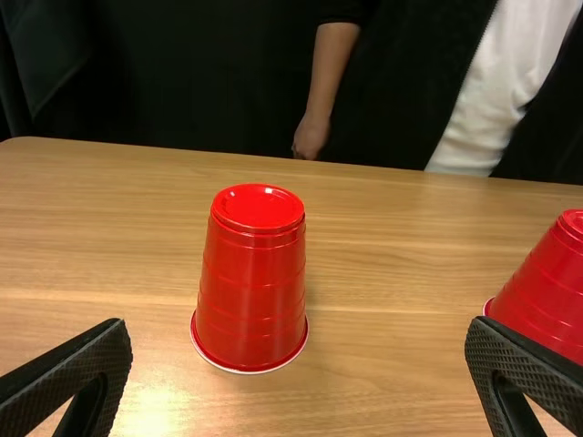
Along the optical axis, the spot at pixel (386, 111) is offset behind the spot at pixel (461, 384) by 36.4 centimeters.
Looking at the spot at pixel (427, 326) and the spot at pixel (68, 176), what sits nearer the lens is the spot at pixel (427, 326).
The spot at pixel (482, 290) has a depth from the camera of 36.7 centimeters.
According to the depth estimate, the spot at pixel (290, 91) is 66.0 centimeters from the camera.
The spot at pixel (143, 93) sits 64.7 centimeters from the camera.
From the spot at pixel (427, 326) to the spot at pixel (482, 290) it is 9.5 centimeters.
